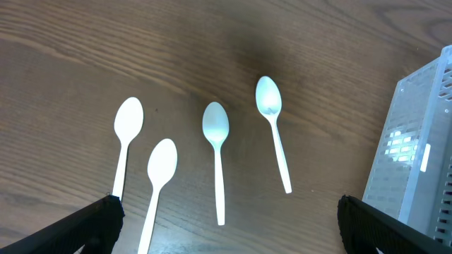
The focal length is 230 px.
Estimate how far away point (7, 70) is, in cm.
31.8
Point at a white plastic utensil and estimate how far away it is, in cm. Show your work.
Location: (215, 123)
Endpoints: (215, 102), (215, 202)
Apparent size = 202 - 102 = 100 px
True size ~ 14.0 cm
Distance from the camera = focal length * true size / apparent size = 230 * 14.0 / 100 = 32.2 cm
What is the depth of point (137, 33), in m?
0.347
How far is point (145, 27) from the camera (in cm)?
35.0
